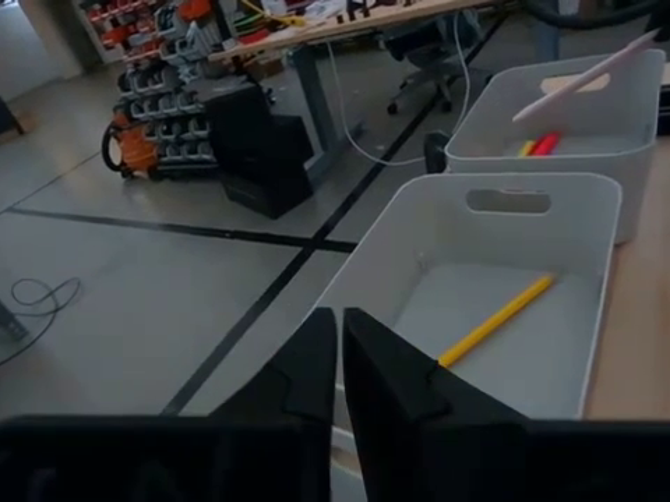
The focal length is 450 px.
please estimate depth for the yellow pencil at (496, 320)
11.8 inches

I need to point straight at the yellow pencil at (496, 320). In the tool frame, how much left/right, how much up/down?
right 4.6 inches / down 3.4 inches

